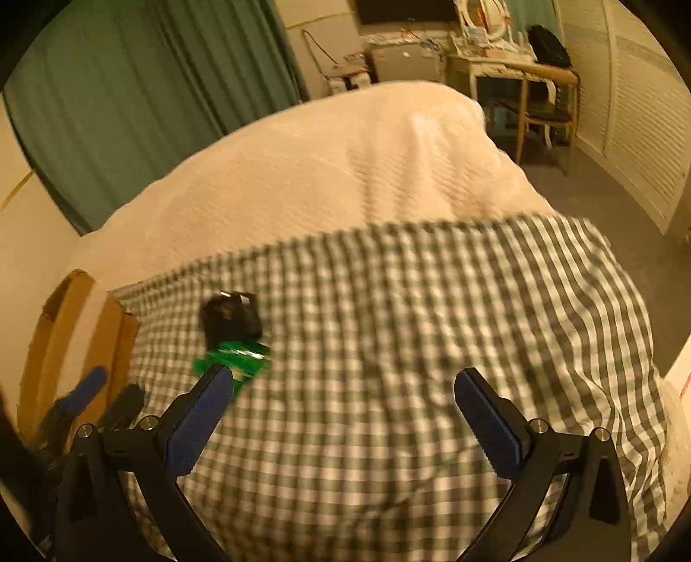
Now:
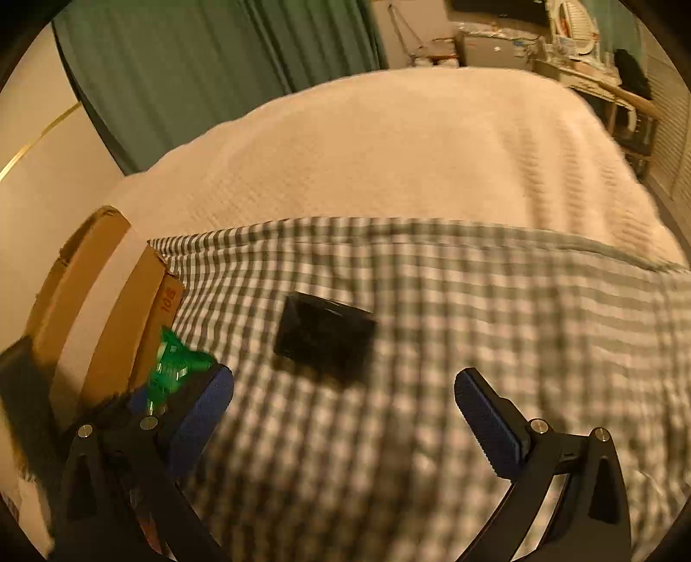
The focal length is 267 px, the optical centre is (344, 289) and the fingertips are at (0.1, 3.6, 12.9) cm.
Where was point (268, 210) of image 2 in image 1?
[191, 254]
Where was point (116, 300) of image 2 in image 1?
[90, 341]
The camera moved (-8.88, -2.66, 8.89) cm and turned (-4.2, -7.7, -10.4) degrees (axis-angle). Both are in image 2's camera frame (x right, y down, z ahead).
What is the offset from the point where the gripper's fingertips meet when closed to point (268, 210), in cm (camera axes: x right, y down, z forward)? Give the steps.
Match in image 1: (191, 254)
Lens distortion: too large to triangulate
Depth by eye ≈ 28.1 cm
Right of the camera ≈ -8.4 cm
Down from the camera ≈ -8.8 cm
Offset = (right, down, depth) − fingertips = (-8.4, -8.8, 28.1) − (0.1, 3.6, 12.9) = (-8.5, -12.4, 15.2) cm
Is that point where the fingertips would close? no
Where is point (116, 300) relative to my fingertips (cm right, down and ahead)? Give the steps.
Match in image 1: (90, 341)
Lens distortion: too large to triangulate
Depth by eye ≈ 18.2 cm
Right of the camera ≈ -21.4 cm
Down from the camera ≈ 1.0 cm
Offset = (right, down, depth) − fingertips = (-21.4, 1.0, 18.2) − (0.1, 3.6, 12.9) = (-21.5, -2.6, 5.3) cm
Is that point where the fingertips would close? no
